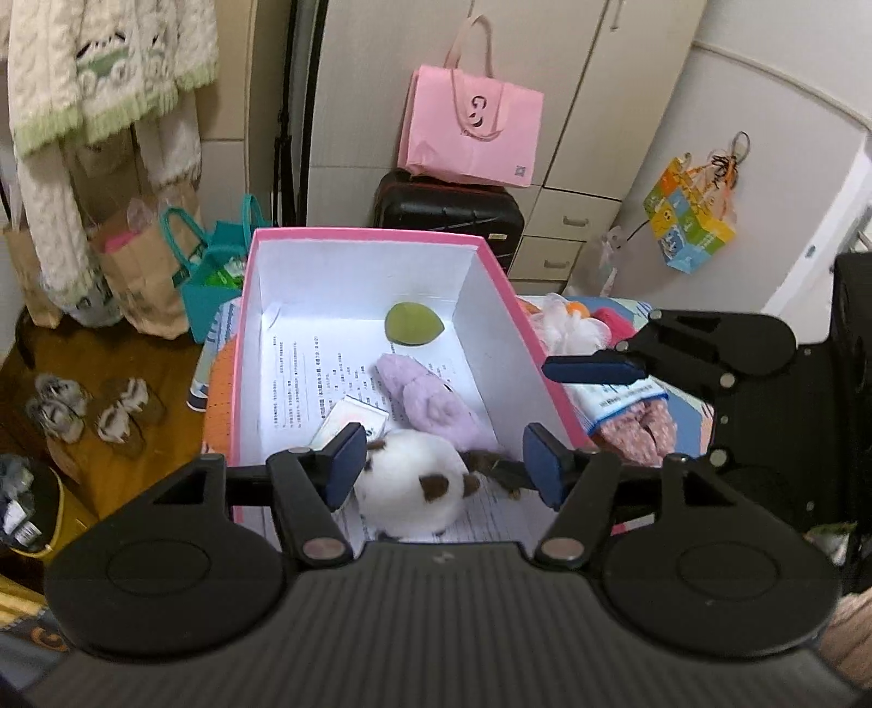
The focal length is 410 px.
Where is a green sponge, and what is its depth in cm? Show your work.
Pixel: (413, 323)
Edge pixels: (385, 321), (444, 326)
Span in the image = sqrt((444 - 385)**2 + (326 - 321)**2) = 59 px
True span ~ 5.9 cm
Depth = focal length * true span / span in the image = 410 * 5.9 / 59 = 41.0 cm
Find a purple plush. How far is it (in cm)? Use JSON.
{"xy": [431, 403], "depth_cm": 28.2}
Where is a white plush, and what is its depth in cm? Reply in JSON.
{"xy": [406, 482], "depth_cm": 23.2}
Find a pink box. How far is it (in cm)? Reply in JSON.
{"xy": [494, 262], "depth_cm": 34.6}
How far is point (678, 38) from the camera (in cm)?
79.9
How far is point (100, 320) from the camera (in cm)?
83.8
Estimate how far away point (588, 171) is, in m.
1.136
